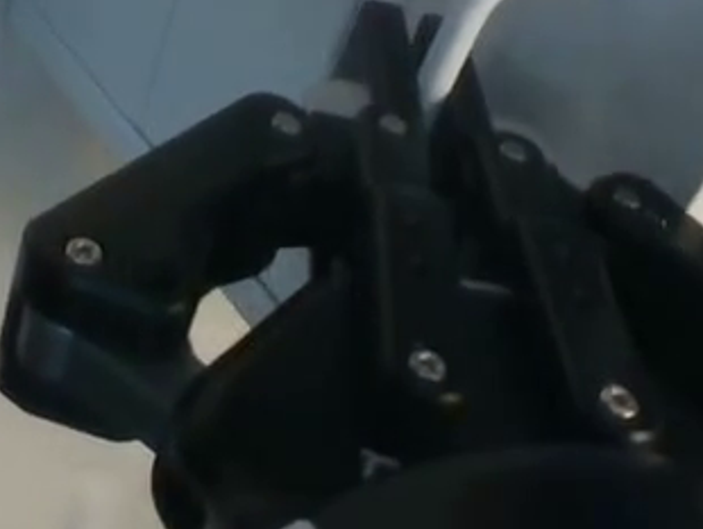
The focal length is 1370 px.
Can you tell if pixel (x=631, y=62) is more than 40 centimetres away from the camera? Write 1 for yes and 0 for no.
0

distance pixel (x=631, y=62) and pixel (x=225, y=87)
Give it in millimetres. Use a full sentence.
The direct distance between pixel (x=631, y=62) and pixel (x=225, y=87) works out to 201 millimetres.

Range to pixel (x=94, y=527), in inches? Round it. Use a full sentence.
Seen from the camera, pixel (x=94, y=527) lies at a depth of 34 inches.

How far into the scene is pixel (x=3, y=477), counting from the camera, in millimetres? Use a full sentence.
Pixel (x=3, y=477) lies at roughly 771 millimetres from the camera.

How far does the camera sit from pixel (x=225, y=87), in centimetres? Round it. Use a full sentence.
The z-distance from the camera to pixel (x=225, y=87) is 44 centimetres.

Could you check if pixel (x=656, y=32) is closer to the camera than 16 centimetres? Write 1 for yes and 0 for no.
0

